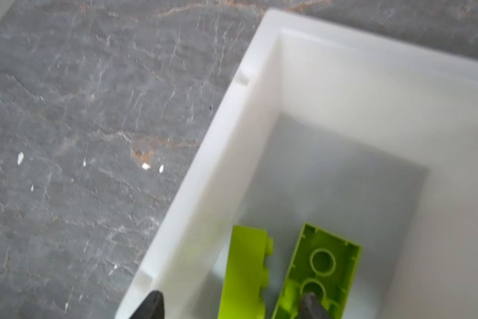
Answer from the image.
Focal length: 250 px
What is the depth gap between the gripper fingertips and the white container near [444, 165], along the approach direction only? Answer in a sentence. It's 5.5 centimeters.
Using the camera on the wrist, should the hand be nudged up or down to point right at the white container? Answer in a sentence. Go up.
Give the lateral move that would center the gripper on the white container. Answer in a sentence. That's 11.6 centimeters to the right.
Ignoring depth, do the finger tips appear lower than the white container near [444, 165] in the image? Yes.
